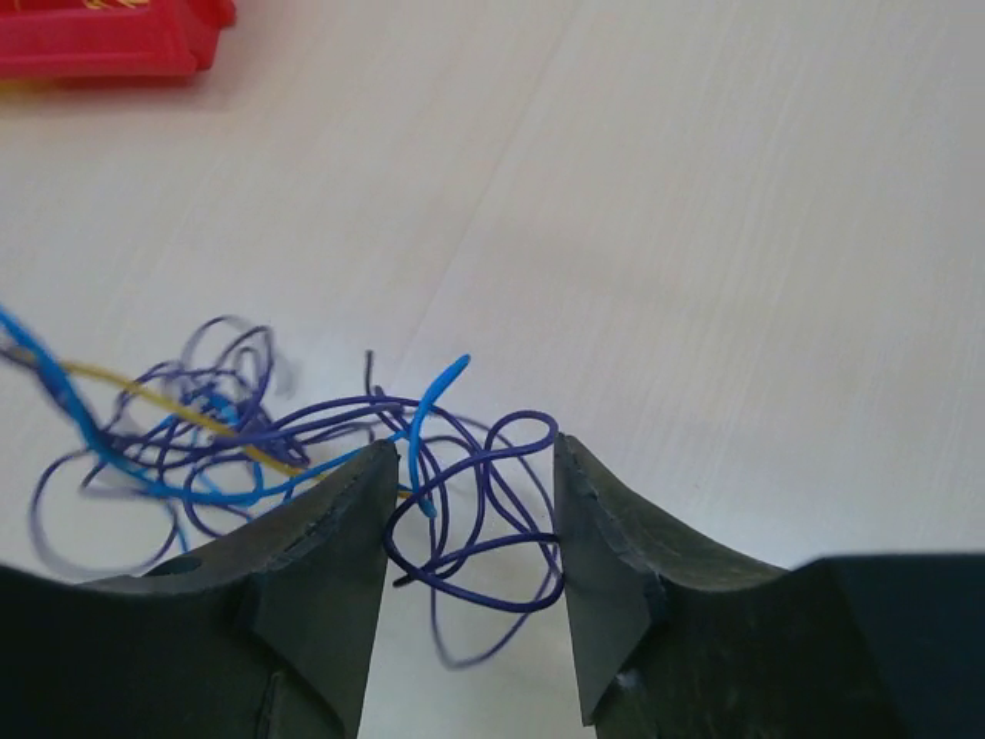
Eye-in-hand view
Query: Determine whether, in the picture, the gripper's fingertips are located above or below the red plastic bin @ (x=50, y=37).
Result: below
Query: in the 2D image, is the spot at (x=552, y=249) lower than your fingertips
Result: no
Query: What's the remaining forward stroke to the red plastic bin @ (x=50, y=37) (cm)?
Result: 22.9
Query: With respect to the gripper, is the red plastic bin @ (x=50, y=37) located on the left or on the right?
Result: left
